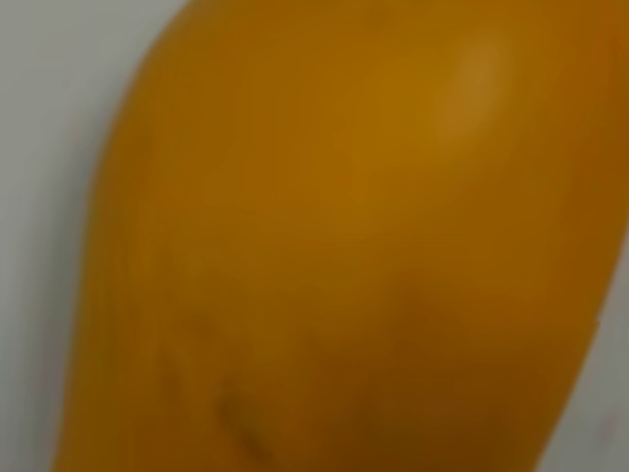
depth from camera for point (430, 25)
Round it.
The depth is 5in.
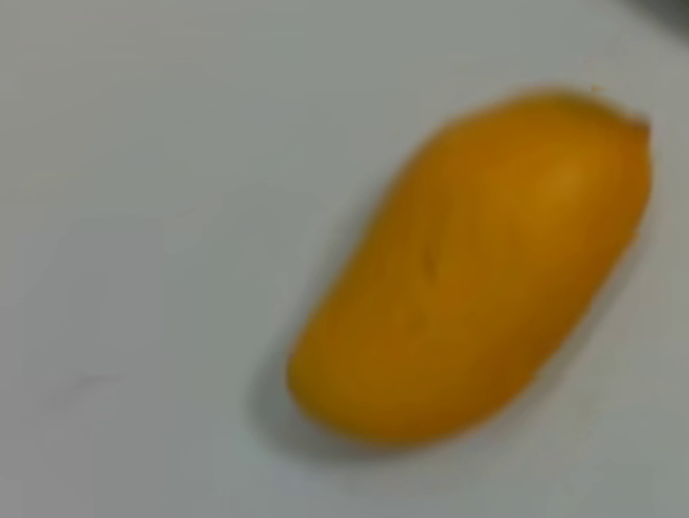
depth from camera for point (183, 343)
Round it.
The depth is 17in.
